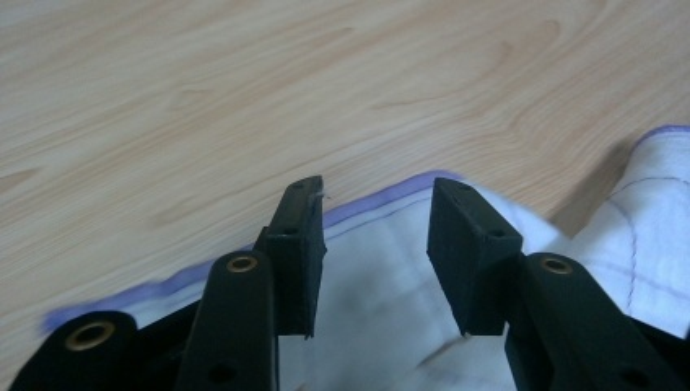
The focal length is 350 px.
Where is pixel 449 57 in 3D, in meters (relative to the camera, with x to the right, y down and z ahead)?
(0.060, -0.079, 0.203)

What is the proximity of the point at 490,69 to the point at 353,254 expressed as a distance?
0.135 metres

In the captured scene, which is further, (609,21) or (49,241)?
(609,21)

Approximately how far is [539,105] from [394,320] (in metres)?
0.140

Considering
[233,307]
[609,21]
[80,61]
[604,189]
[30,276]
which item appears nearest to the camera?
[233,307]

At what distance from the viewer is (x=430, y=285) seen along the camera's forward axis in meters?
0.143

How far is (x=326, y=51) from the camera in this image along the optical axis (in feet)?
0.660

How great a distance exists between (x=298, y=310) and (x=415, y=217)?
0.089m

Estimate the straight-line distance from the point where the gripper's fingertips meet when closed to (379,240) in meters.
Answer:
0.040

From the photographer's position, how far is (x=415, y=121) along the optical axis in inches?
7.13

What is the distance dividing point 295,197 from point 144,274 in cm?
8.8

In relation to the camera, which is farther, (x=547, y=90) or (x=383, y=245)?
(x=547, y=90)

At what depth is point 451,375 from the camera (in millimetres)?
129

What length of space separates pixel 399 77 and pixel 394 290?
116 millimetres

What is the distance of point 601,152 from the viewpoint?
17.6cm

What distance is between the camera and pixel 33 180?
0.157 m

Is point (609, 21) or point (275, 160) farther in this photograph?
point (609, 21)

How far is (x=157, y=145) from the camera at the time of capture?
168 mm

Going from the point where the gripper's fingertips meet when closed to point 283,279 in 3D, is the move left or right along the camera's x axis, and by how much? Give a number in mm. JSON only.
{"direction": "left", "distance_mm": 23}

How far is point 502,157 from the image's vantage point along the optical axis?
173 millimetres

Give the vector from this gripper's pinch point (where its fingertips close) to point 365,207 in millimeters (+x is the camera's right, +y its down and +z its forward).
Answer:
(-1, -2, 44)

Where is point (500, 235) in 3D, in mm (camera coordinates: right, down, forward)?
(33, 8, 74)

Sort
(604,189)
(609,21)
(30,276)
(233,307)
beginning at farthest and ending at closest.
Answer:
(609,21), (604,189), (30,276), (233,307)

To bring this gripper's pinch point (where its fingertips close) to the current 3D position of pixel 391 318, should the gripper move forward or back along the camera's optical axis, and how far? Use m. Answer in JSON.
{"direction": "forward", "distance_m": 0.023}

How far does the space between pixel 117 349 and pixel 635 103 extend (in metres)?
0.251

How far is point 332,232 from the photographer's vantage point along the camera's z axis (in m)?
0.152

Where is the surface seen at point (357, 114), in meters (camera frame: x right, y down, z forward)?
(0.006, -0.042, 0.181)
